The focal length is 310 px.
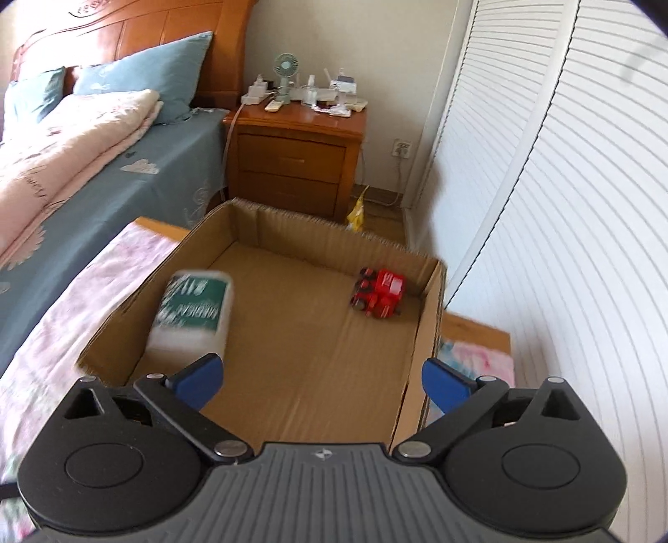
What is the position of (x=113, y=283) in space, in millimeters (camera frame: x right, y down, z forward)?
(-262, -3, 324)

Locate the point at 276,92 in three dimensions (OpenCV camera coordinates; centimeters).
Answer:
(-18.5, -75.1, 103.1)

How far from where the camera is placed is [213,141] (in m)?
0.920

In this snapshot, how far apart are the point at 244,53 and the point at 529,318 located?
1.283 metres

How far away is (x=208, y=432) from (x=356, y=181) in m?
1.512

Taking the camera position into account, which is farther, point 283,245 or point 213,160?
point 213,160

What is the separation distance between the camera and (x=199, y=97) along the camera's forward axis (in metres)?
0.989

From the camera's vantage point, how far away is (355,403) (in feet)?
0.837

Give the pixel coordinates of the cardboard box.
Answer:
(426, 330)

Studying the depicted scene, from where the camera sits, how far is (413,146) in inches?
50.76

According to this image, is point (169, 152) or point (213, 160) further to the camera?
point (213, 160)

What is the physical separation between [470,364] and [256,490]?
317mm

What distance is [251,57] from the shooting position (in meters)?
1.030

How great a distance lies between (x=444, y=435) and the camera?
2.37 inches

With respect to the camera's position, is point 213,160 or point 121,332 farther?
point 213,160

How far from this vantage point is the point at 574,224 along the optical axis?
0.332m

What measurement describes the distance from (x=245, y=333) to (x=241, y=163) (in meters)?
0.915

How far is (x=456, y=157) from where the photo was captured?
0.937m
